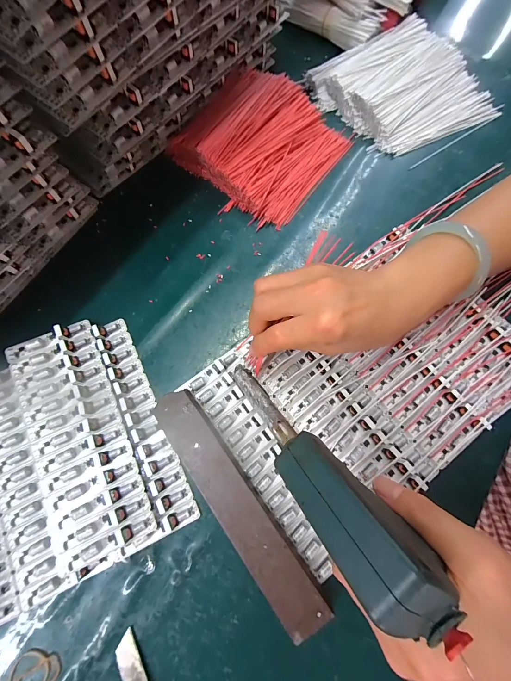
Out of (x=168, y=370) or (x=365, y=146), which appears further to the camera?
(x=365, y=146)

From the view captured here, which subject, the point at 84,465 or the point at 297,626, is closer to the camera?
the point at 297,626

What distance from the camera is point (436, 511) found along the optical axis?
0.16 metres

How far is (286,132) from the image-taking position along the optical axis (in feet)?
1.05

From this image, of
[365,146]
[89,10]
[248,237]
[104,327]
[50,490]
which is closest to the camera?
[89,10]

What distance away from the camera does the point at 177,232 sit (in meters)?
0.31

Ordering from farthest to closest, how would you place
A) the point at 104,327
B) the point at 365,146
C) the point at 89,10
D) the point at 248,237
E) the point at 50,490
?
the point at 365,146 > the point at 248,237 > the point at 104,327 > the point at 50,490 > the point at 89,10

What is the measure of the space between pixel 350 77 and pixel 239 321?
0.33m

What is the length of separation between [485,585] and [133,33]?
1.353 ft

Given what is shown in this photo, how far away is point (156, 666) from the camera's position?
21.5cm

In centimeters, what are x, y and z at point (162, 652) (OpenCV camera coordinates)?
(-6.9, 23.4, 21.7)

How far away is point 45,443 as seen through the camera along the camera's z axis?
242mm

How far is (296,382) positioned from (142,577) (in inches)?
7.84

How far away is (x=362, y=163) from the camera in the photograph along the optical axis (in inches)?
13.50

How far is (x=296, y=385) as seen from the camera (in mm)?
267

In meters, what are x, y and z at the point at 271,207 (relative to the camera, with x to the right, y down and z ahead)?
(0.017, -0.145, 0.316)

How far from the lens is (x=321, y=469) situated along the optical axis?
0.14m

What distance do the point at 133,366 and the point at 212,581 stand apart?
0.621ft

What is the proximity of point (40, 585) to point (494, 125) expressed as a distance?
653 mm

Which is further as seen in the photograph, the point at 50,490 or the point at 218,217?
the point at 218,217

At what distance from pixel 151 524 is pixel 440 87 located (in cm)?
55.9

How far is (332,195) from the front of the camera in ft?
1.08

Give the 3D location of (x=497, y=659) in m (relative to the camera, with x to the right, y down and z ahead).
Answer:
(0.110, 0.145, 0.131)
